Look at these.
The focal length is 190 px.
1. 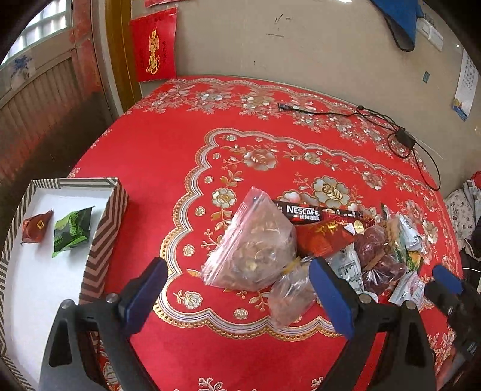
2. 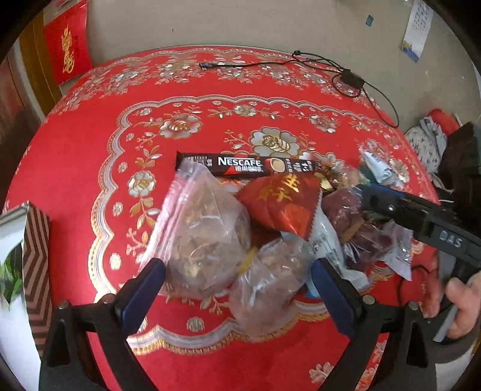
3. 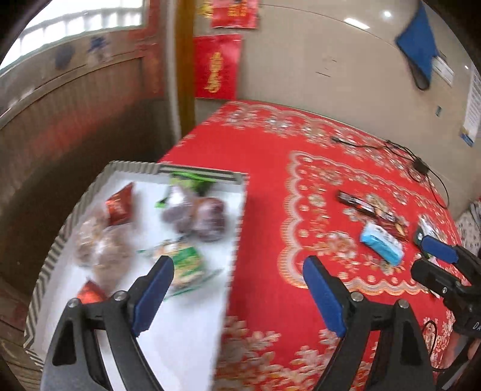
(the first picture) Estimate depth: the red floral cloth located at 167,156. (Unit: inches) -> 9.4 in
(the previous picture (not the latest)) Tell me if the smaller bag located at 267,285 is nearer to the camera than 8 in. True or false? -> True
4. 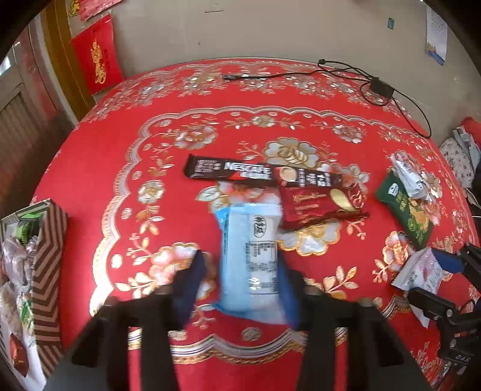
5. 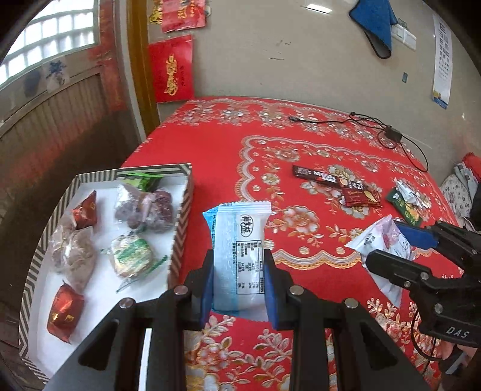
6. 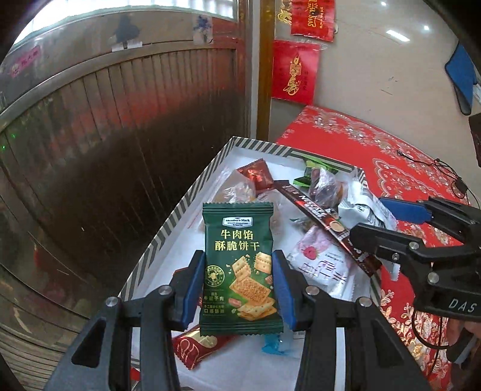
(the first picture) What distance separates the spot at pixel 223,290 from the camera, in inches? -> 6.0 in
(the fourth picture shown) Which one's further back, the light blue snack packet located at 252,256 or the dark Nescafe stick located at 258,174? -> The dark Nescafe stick
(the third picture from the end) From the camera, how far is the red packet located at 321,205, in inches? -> 5.3 in
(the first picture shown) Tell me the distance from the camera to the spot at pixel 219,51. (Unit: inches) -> 15.8 in
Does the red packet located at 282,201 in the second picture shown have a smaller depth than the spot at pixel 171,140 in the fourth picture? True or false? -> True
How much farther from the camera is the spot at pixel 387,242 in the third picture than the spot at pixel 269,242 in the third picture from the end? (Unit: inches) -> 3.2 in
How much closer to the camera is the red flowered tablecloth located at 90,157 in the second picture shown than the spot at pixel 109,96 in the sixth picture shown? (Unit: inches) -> 1.4 in
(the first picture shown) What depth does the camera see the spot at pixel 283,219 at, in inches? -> 5.9 in
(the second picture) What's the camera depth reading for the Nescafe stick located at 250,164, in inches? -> 6.3 in
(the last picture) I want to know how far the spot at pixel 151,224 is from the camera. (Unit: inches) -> 15.0 in
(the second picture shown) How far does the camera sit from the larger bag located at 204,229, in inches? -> 4.0 in
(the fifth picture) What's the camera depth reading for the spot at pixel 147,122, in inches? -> 23.5 in
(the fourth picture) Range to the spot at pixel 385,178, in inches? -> 5.9 in
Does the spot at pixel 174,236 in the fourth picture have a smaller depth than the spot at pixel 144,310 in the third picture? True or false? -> False
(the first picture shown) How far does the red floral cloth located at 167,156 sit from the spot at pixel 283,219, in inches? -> 7.1 in
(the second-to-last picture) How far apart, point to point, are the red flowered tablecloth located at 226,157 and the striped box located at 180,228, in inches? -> 6.9 in
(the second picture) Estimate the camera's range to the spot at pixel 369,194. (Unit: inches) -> 4.7 in
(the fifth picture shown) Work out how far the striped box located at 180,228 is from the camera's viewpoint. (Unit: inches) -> 7.0 in
